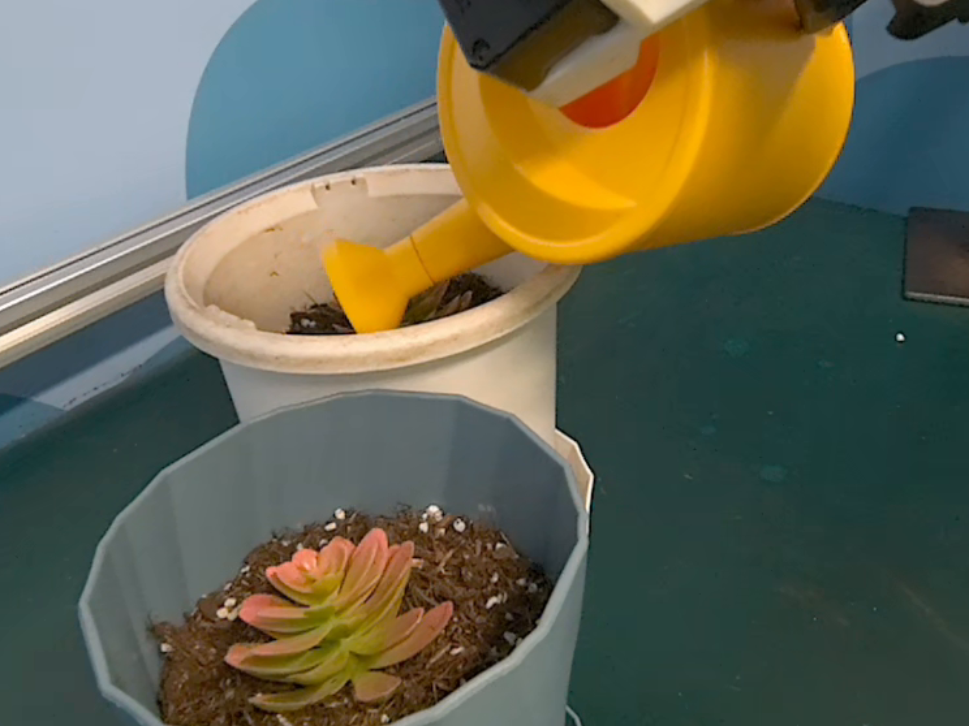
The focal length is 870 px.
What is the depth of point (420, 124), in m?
0.649
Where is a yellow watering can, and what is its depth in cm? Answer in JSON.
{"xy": [697, 147], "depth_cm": 22.8}
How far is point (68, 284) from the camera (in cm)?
46.7
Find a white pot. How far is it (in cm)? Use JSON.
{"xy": [245, 271], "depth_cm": 37.6}
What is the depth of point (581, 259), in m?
0.254
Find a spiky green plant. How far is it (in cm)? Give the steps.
Position in the image: (340, 629)
Opposite edges: (291, 559), (381, 699)
Apparent size = sqrt((381 - 291)^2 + (699 - 559)^2) = 166 px
Actual size ≈ 4.5 cm
Distance from the camera = focal length * actual size / apparent size = 870 * 4.5 / 166 = 23.6 cm
